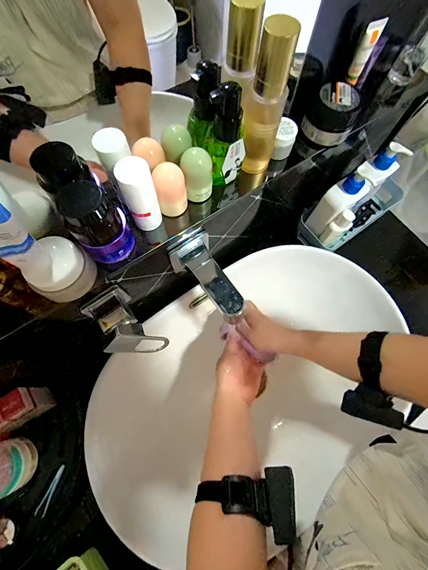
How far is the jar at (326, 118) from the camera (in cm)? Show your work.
Edges: (350, 85), (314, 145)
True span ≈ 9.6 cm
Apparent span = √((350 - 314)² + (145 - 85)²) = 70 px
Focal length ≈ 270 px
Distance from the camera = focal length × true span / apparent span = 270 × 9.6 / 70 = 37.0 cm
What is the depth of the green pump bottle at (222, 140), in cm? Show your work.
Edges: (221, 83), (226, 185)
True span ≈ 11.8 cm
Apparent span = √((226 - 221)² + (185 - 83)²) = 102 px
Distance from the camera = focal length × true span / apparent span = 270 × 11.8 / 102 = 31.2 cm
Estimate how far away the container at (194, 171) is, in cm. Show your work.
Edges: (191, 147), (204, 202)
True span ≈ 6.8 cm
Apparent span = √((204 - 191)² + (202 - 147)²) = 57 px
Distance from the camera = focal length × true span / apparent span = 270 × 6.8 / 57 = 32.2 cm
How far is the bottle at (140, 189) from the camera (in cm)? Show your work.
Edges: (126, 156), (153, 230)
True span ≈ 8.6 cm
Apparent span = √((153 - 126)² + (230 - 156)²) = 79 px
Distance from the camera = focal length × true span / apparent span = 270 × 8.6 / 79 = 29.4 cm
